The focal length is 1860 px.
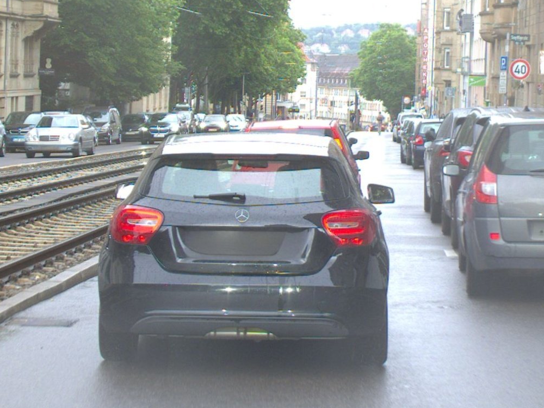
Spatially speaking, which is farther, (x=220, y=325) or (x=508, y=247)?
(x=508, y=247)

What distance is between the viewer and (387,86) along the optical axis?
419 inches

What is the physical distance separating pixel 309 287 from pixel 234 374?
2.21 ft

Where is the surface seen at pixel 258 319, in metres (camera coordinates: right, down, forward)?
(-0.07, 0.65, 10.56)

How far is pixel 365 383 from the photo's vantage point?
35.3 ft

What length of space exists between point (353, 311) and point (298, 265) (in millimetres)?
406

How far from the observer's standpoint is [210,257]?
10.6 metres

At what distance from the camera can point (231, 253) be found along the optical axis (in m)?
10.6

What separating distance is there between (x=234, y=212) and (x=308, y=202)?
0.44m

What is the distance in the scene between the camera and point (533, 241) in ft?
50.7

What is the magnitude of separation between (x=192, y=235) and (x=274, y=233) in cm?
48

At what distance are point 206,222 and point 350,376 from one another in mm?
1194

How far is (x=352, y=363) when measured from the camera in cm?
1063

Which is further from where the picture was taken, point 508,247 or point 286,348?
point 508,247

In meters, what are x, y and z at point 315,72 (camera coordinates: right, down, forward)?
(0.25, -0.76, 10.75)

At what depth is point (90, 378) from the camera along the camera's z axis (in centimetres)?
1071

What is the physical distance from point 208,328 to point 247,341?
0.92 ft

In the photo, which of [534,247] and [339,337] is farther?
[534,247]

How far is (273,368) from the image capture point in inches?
423

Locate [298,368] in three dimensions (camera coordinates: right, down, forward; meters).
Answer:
(0.16, 0.94, 10.76)

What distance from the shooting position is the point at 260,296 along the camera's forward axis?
419 inches
